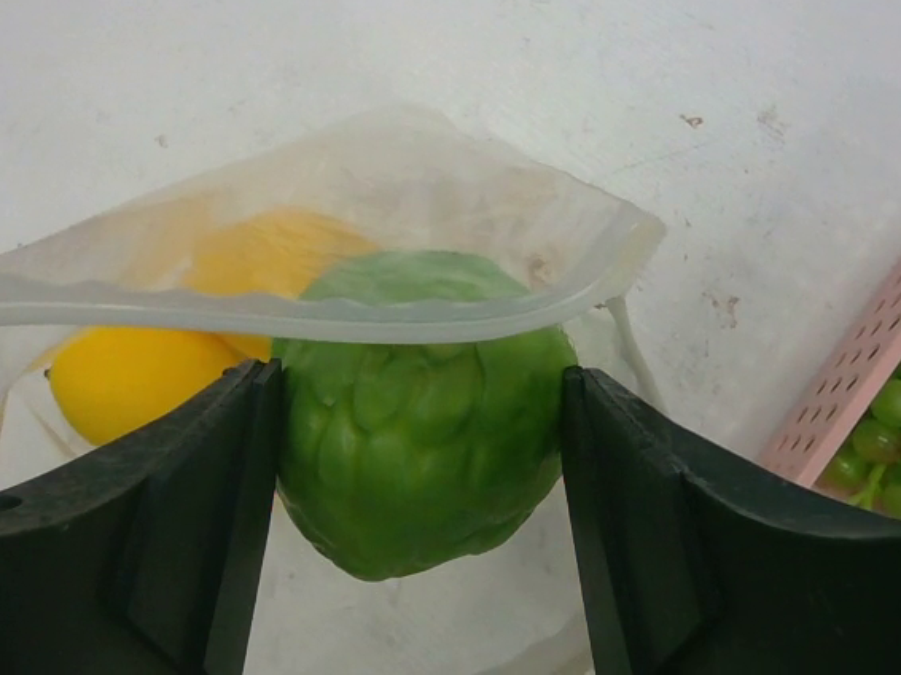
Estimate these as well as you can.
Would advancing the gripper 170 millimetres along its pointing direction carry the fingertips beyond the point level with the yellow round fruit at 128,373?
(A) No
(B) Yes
B
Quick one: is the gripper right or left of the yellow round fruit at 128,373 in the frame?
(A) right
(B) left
A
